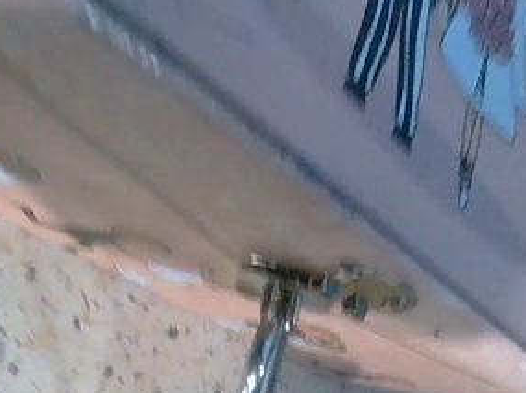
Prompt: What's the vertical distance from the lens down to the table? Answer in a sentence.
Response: The lens's height over the table is 145 mm.

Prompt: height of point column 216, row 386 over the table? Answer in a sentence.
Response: Relative to the table, the height of point column 216, row 386 is 0 mm.

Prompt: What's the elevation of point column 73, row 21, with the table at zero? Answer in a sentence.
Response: Measured up from the table, point column 73, row 21 is at 83 mm.

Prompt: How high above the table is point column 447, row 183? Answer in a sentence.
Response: Point column 447, row 183 is 85 mm above the table.

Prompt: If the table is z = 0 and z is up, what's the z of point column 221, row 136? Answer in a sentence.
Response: Measured up from the table, point column 221, row 136 is at 83 mm.

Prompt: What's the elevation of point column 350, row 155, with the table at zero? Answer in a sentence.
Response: Point column 350, row 155 is 85 mm above the table.

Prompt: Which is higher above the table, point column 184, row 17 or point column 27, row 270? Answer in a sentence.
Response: The one that's higher is point column 184, row 17.

